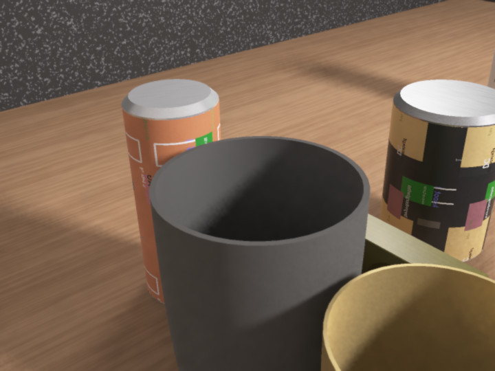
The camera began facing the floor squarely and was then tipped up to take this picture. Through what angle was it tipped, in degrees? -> 60°
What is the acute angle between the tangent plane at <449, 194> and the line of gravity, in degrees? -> 0°
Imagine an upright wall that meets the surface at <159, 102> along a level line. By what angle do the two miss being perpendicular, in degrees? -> 0°
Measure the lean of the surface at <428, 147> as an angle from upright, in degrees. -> 0°
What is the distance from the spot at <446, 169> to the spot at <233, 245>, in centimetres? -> 18.6 centimeters
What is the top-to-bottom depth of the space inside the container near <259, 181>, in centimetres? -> 11.0 centimeters
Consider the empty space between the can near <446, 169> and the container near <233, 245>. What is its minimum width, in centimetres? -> 8.7 centimeters
